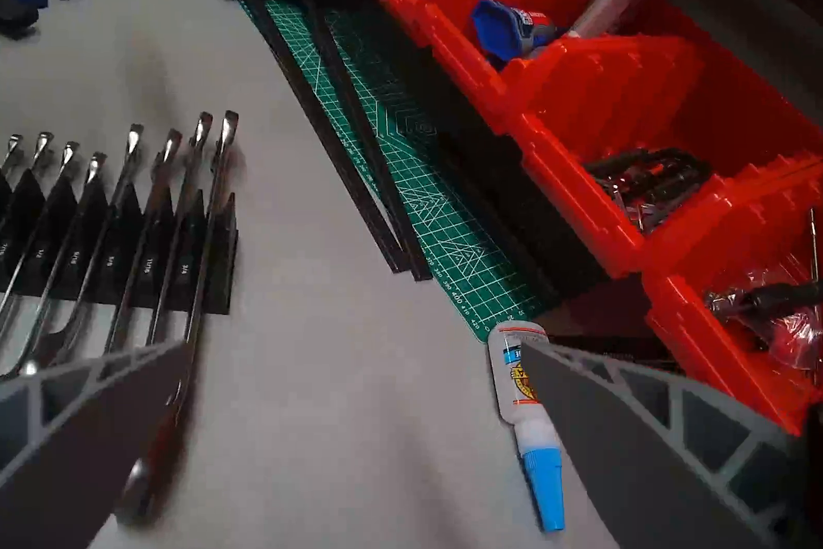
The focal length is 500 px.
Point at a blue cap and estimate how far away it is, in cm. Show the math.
Pixel: (540, 461)
Opposite edges: (540, 448), (550, 531)
Span in pixels = √((550 − 540)² + (531 − 448)²) = 84 px
Physical span ≈ 3.9 cm
Distance from the camera = focal length × physical span / span in pixels = 500 × 3.9 / 84 = 23.2 cm
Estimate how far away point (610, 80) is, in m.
0.252
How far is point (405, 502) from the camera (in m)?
0.224
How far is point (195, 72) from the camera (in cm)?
41.2
